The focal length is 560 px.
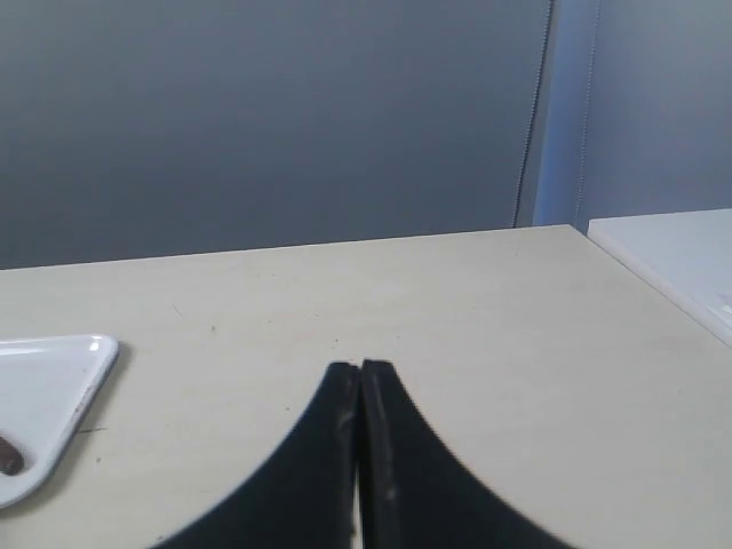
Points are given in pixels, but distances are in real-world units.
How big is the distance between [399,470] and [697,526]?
0.338m

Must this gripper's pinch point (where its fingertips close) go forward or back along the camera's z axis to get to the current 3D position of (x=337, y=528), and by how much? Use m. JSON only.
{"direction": "back", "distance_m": 0.058}

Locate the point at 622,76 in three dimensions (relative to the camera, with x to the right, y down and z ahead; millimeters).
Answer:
(404, -273, 890)

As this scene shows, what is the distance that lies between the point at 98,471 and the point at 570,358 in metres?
0.364

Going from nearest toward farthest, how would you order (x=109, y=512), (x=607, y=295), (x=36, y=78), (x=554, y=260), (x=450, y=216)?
(x=109, y=512) < (x=607, y=295) < (x=554, y=260) < (x=36, y=78) < (x=450, y=216)

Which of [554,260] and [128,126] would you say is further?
[128,126]

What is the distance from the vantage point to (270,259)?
0.664 meters

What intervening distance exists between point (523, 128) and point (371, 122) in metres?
0.269

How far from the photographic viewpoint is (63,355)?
1.620 feet

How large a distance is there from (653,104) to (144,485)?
2.757 feet

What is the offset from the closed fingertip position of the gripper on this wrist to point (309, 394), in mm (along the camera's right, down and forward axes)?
(-42, 80, 320)

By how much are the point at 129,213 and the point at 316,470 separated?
0.904 m

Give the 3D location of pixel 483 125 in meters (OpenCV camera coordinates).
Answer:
(0.201, -0.213, 0.959)

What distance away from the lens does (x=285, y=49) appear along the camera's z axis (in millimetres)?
840

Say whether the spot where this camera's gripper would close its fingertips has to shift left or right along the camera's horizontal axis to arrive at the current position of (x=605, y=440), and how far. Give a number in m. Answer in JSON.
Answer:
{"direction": "right", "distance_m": 0.165}

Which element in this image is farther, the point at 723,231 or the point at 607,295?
the point at 723,231

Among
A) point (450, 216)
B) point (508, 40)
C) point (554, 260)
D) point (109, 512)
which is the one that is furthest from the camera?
point (450, 216)

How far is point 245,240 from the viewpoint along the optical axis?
0.955m

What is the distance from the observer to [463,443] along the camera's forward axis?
38.9 centimetres

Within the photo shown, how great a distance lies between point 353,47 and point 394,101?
4.15 inches

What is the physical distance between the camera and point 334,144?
91.9 centimetres

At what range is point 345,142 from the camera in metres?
0.921

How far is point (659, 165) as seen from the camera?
2.847ft

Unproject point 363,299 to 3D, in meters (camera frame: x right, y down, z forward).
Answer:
(-0.001, 0.049, 0.571)

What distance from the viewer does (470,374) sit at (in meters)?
0.456

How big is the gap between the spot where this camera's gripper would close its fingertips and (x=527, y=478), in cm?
28.5
